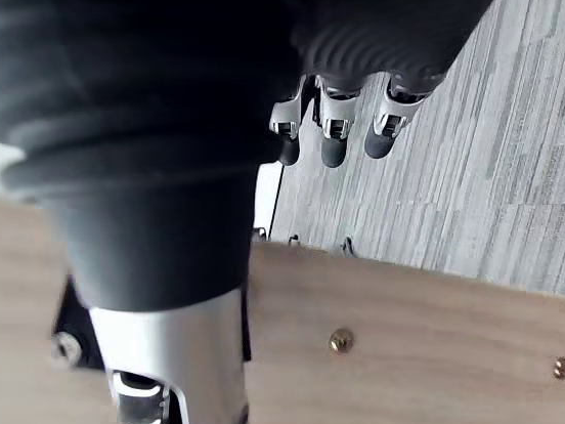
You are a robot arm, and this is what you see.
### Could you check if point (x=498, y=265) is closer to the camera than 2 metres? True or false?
True.

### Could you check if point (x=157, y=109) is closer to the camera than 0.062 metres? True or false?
True.

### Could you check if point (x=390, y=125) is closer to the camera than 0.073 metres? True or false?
False.

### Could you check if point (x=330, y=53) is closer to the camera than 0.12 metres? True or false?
True.

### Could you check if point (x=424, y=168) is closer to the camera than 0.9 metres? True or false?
False.

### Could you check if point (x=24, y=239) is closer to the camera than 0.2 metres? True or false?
True.

